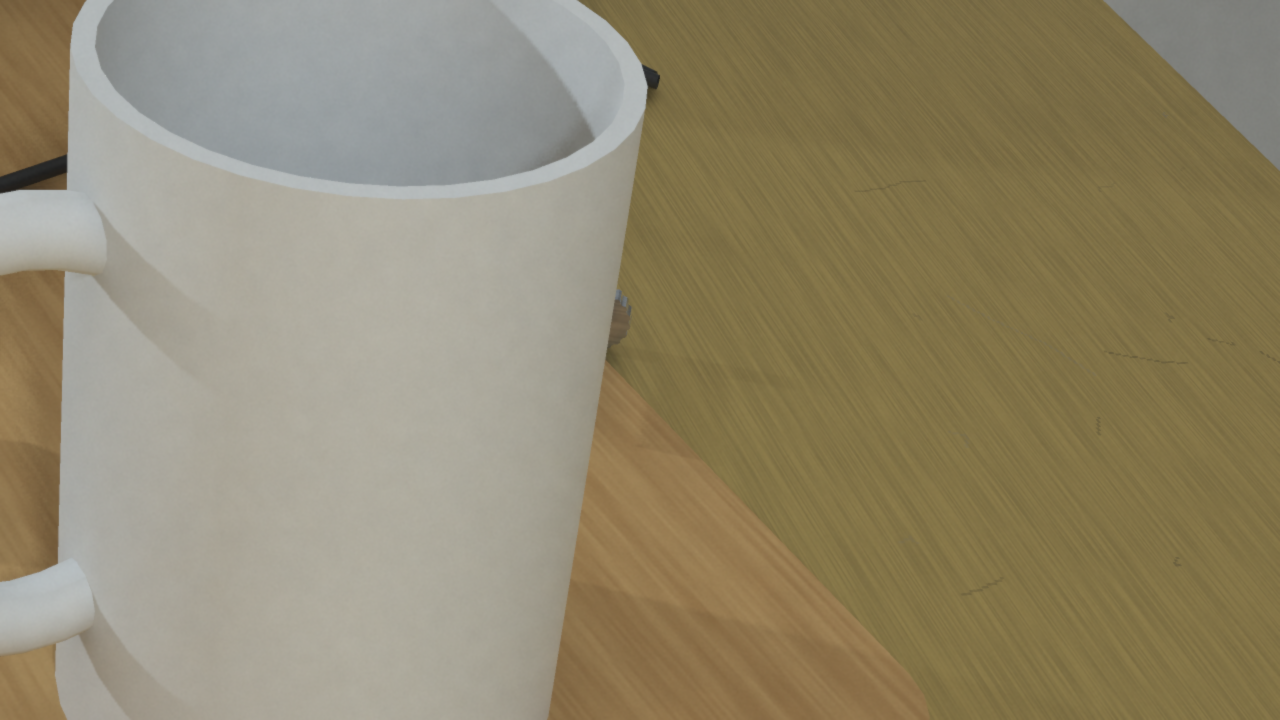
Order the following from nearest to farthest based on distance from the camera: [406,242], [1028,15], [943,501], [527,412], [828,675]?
[406,242] < [527,412] < [828,675] < [943,501] < [1028,15]

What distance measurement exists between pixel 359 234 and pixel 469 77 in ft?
0.226

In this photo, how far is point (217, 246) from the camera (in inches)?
11.97

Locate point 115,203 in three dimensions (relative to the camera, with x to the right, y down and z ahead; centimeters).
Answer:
(-6.4, -1.9, 31.1)

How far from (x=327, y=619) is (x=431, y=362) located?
41mm

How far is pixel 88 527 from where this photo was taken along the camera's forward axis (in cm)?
34.2

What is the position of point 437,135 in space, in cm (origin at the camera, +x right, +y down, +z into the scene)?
(-2.9, -3.2, 37.0)

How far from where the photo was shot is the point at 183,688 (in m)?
0.341

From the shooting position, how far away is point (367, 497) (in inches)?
12.65

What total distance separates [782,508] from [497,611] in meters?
0.101

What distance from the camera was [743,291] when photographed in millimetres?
494

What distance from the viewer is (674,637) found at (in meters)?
0.401

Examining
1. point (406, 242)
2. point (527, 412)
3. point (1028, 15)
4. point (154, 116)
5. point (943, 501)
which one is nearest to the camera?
point (406, 242)

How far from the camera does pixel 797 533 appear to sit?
0.430 meters

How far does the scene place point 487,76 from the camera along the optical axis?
36.2cm

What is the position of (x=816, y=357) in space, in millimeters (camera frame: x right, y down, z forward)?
(33, 0, 477)

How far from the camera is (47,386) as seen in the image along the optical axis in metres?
0.434

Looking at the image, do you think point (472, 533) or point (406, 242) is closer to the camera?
point (406, 242)

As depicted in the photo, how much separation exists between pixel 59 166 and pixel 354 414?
0.197 m

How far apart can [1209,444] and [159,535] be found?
21.8 centimetres

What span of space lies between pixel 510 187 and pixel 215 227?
35mm

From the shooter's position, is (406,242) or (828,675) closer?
(406,242)

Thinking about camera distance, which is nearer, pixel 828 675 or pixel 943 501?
pixel 828 675
